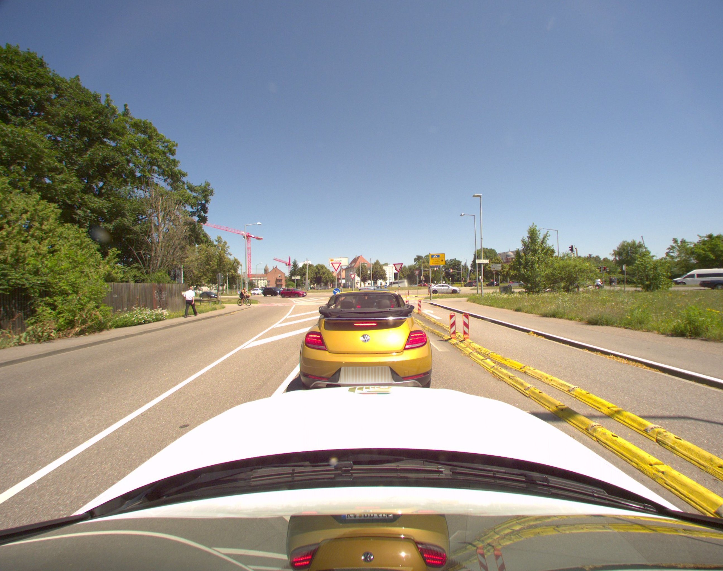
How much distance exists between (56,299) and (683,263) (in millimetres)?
75975

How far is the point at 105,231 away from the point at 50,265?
24.8 ft

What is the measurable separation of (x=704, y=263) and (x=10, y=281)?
74.2 m

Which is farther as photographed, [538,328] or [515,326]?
[515,326]

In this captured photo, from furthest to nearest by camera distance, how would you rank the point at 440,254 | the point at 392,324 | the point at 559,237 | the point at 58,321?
the point at 559,237
the point at 440,254
the point at 58,321
the point at 392,324

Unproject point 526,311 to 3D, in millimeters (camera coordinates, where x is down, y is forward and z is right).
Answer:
(1227, 12344, 7287)

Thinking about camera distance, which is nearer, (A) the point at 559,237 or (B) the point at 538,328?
(B) the point at 538,328

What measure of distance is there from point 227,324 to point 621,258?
322 ft

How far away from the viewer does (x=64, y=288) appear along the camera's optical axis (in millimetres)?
9991

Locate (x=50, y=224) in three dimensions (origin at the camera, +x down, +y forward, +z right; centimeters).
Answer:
(-249, 1153, -1345)

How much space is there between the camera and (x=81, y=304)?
33.9 ft

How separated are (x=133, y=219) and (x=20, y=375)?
13803 mm

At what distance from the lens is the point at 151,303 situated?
15012 mm

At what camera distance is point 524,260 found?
24058mm

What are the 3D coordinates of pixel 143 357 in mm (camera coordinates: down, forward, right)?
(1757, 6558, -5399)

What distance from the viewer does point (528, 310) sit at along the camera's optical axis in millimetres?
12302

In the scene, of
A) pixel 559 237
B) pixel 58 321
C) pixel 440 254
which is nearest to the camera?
pixel 58 321

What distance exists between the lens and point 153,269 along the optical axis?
17.1 metres

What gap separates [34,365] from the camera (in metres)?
6.27

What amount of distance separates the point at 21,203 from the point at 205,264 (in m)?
26.3

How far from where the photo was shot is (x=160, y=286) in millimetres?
15877

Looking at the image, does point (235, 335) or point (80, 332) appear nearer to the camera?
point (235, 335)

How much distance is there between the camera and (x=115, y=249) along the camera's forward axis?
631 inches
